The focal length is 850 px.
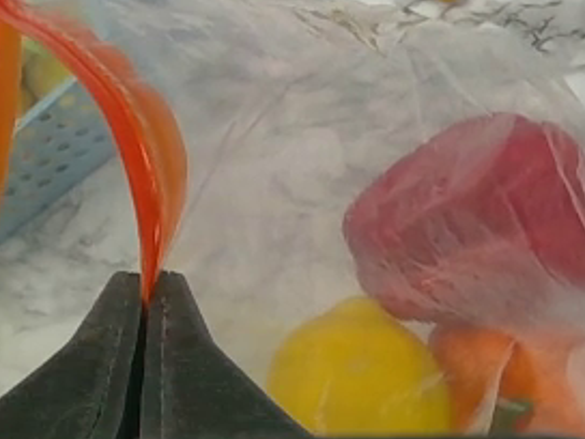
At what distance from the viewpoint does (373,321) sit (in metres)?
0.309

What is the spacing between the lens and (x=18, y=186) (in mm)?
466

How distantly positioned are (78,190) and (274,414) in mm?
427

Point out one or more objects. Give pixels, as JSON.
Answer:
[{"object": "zip-top bag", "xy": [351, 91]}]

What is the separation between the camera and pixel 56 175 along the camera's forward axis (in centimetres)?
47.4

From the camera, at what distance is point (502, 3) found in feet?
1.346

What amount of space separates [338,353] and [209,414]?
21.5cm

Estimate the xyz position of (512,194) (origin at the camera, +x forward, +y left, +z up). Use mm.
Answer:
(319, -79, 9)

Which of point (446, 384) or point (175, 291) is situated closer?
point (175, 291)

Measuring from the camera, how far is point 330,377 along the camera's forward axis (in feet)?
0.966

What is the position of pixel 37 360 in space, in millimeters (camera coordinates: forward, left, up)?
(482, 149, -82)

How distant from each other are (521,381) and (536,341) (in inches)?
0.70

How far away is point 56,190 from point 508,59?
0.261 metres

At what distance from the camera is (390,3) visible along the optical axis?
1.422 ft

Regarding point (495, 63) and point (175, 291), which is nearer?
point (175, 291)

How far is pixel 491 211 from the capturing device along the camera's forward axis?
1.048 feet

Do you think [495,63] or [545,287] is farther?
[495,63]

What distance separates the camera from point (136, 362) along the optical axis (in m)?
0.107
